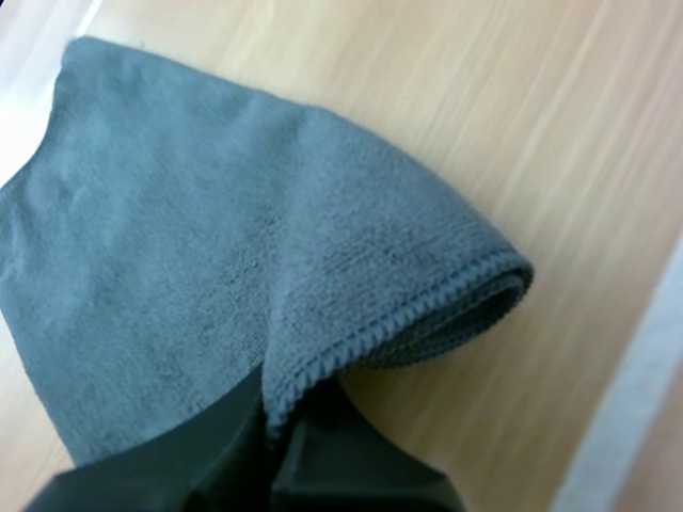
Point [238, 146] sits 0.193 metres from the camera.
Point [605, 297] sits 0.122 metres from the camera.
Point [145, 148] sits 0.228 metres from the camera.
Point [51, 47] sits 0.368 metres from the camera.
Point [104, 202] sits 0.230 metres from the camera.
Point [276, 42] sits 0.223 metres from the camera.
Taking depth into account, point [104, 202] and point [584, 222] are 0.235 metres apart.
